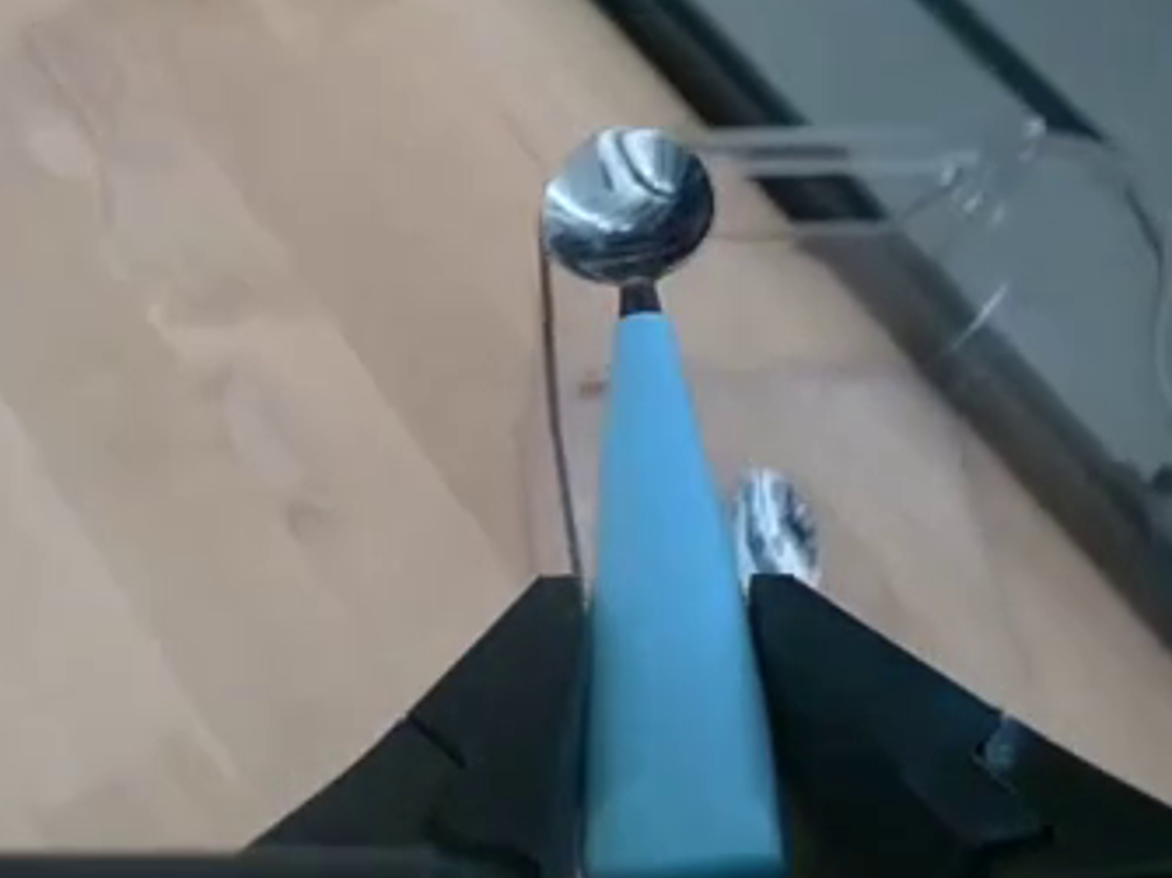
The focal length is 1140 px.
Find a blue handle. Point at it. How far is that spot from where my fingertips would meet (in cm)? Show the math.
Where the fingertips would meet: pixel (661, 616), depth ≈ 10.9 cm
Blue handle: pixel (687, 827), depth ≈ 7.8 cm
Forward = object depth - fingertip depth = 7.8 - 10.9 = -3.1 cm
Right of the fingertips ≈ -0.1 cm
Down from the fingertips ≈ 1.0 cm
Straight-line distance = √(forward² + right² + down²) = √((-3.1)² + (-0.1)² + 1.0²) = 3.3 cm
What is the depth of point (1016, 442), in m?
0.372
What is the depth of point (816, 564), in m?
0.339
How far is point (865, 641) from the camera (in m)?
0.088
